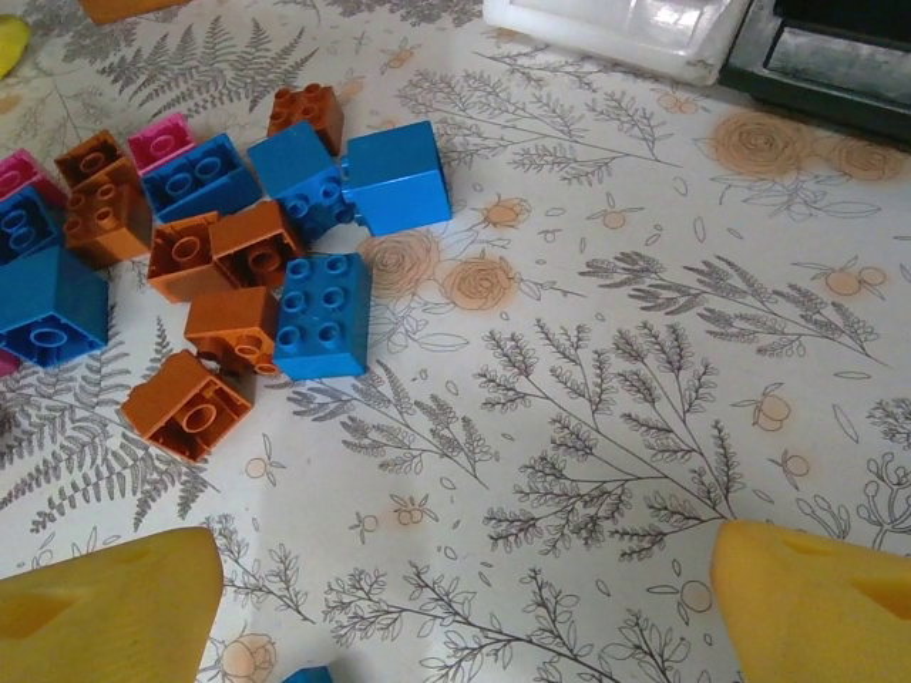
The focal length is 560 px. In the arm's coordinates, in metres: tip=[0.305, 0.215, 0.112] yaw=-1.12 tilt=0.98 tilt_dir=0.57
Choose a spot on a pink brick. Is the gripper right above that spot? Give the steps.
Pink brick: pixel (160, 143)
Where the gripper would land: (516, 606)
Error right in the image ≈ -0.169 m
Error up in the image ≈ 0.220 m
Image right, in the arm's axes = (cos(yaw), sin(yaw)) = (cos(-1.12), sin(-1.12)) = (0.436, -0.900)
Image up, in the arm's axes = (-sin(yaw), cos(yaw)) = (0.900, 0.436)
Move = error right × image right + error up × image up = -0.169 × (0.436, -0.900) + 0.220 × (0.900, 0.436) = (0.124, 0.248) m
Target = tip + move = (0.305, 0.215) + (0.124, 0.248) = (0.429, 0.463) m
Distance to move = √(0.124² + 0.248²) = 0.277 m
Lined up (within 0.02 m)? 0.277 ≥ 0.02, so no
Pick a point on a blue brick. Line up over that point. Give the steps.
Blue brick: pixel (323, 313)
Where the gripper would land: (516, 606)
Error right in the image ≈ -0.068 m
Error up in the image ≈ 0.104 m
Image right, in the arm's axes = (cos(yaw), sin(yaw)) = (cos(-1.12), sin(-1.12)) = (0.436, -0.900)
Image up, in the arm's axes = (-sin(yaw), cos(yaw)) = (0.900, 0.436)
Move = error right × image right + error up × image up = -0.068 × (0.436, -0.900) + 0.104 × (0.900, 0.436) = (0.064, 0.107) m
Target = tip + move = (0.305, 0.215) + (0.064, 0.107) = (0.369, 0.322) m
Distance to move = √(0.064² + 0.107²) = 0.125 m
Lined up to begin with (within 0.02 m)? 0.125 ≥ 0.02, so no
